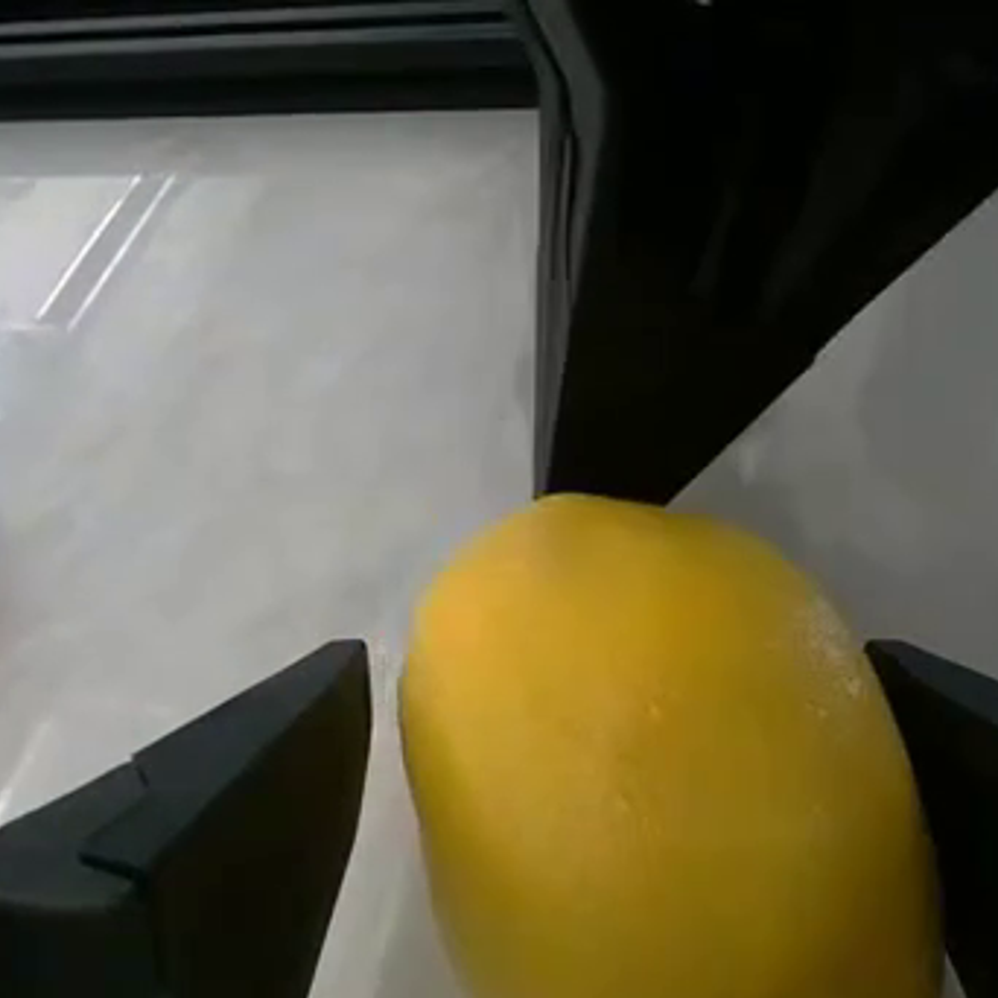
Operator: how far r the fingers from the lemon seen at x=663, y=774
Robot: It's 2.8 centimetres.
